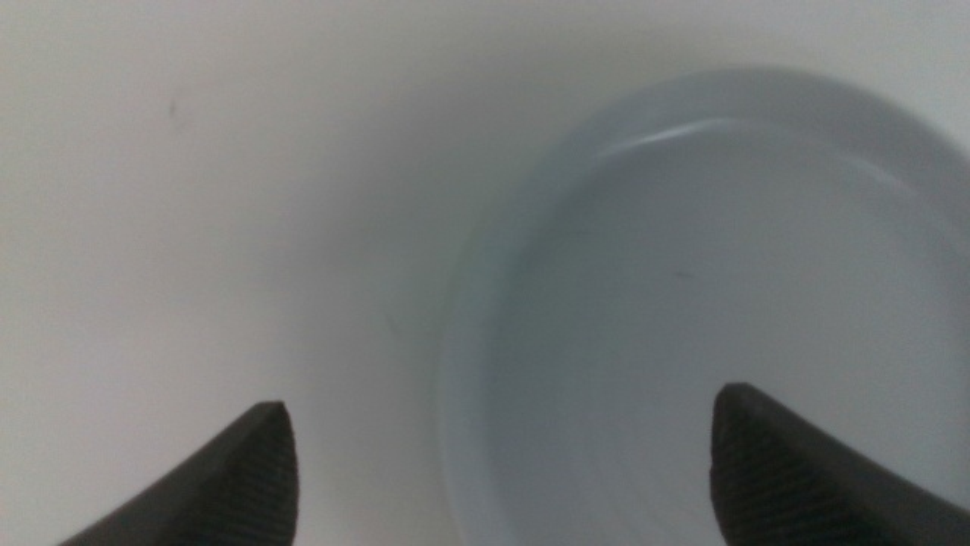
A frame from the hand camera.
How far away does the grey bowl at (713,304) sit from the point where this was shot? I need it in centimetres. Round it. Somewhere near 21cm.
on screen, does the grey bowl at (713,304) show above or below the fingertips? In the image, the grey bowl at (713,304) is above the fingertips.
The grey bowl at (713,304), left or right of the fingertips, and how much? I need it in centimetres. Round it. 6cm right or so.
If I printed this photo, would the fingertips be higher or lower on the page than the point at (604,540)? The fingertips are higher in the photo.
